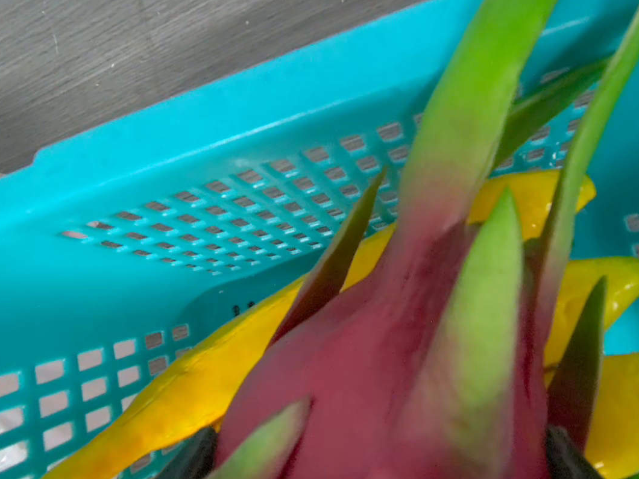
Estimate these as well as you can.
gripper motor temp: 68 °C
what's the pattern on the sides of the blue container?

grid of small square holes

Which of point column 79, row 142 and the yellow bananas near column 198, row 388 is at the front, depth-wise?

Point column 79, row 142.

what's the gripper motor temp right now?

The gripper motor is at 68 °C.

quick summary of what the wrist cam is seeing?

A pink dragon fruit with green-tipped scales is in front of the camera, over a turquoise plastic basket with shiny yellow items in it, on a grey surface.

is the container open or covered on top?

open

